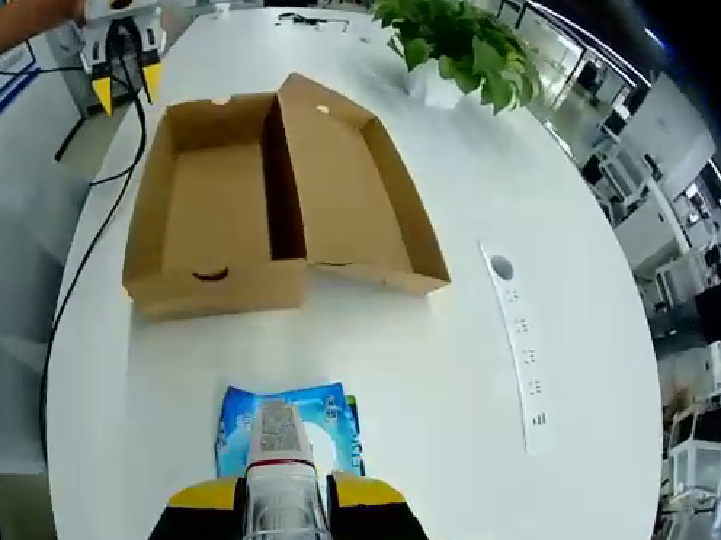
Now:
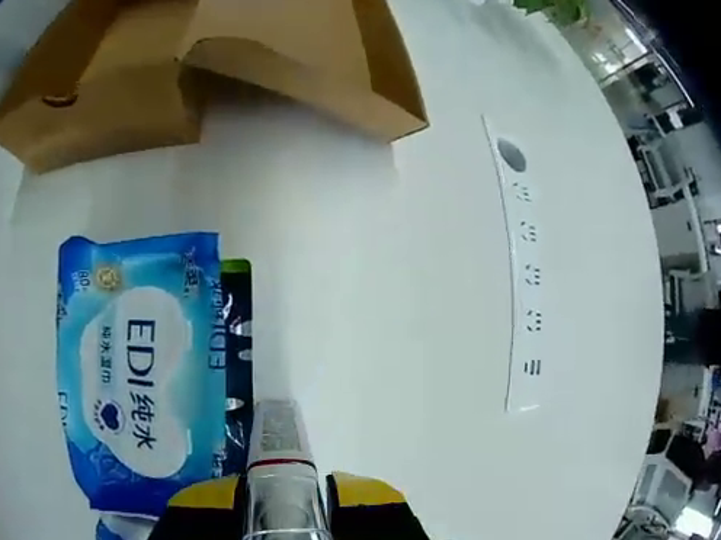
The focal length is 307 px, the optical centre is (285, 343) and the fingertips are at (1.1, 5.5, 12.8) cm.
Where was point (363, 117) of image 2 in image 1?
[408, 285]
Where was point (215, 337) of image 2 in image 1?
[354, 448]
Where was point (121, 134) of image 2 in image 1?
[246, 302]
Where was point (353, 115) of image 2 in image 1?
[407, 286]
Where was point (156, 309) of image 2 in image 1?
[312, 437]
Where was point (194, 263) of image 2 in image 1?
[334, 405]
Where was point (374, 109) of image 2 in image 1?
[415, 281]
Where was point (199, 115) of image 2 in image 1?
[303, 288]
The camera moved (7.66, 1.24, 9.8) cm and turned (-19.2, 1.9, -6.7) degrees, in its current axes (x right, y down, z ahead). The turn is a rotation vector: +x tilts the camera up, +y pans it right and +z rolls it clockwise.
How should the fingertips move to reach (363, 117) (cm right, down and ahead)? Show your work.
Match in image 1: (408, 285)
Lens distortion: too large to triangulate
Estimated depth: about 15.0 cm
Right of the camera: about 4.9 cm
Down from the camera: about -14.2 cm
From the fingertips = (right, down, depth) - fingertips = (4.9, -14.2, 15.0) - (1.1, 5.5, 12.8) = (3.8, -19.7, 2.2) cm
If I closed now, would that point be between the fingertips? no
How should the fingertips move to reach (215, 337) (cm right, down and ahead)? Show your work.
Match in image 1: (354, 448)
Lens distortion: small
Without the rotation = (354, 448) rotated by (19.2, -1.9, 6.7) degrees = (334, 347)
Disparity in x = 334 - 215 = 119 px
Pixels from centre = 334 - 285 = 49 px
Depth = (focal length * move right - pixels from centre * move ahead) / disparity = (307 * 7.66 - 49 * 9.8) / 119 = (2351.62 - 480.2) / 119 = 1871.42 / 119 = 15.7 cm
Right of the camera = (x - centre x) * depth / focal length = (215 - 285) * 15.7 / 307 = -3.6 cm
Down from the camera = (y - centre y) * depth / focal length = (337 - 343) * 15.7 / 307 = -0.3 cm
From the fingertips = (right, down, depth) - fingertips = (-3.6, -0.3, 15.7) - (1.1, 5.5, 12.8) = (-4.7, -5.8, 2.9) cm
If I closed now, would that point be between the fingertips? no
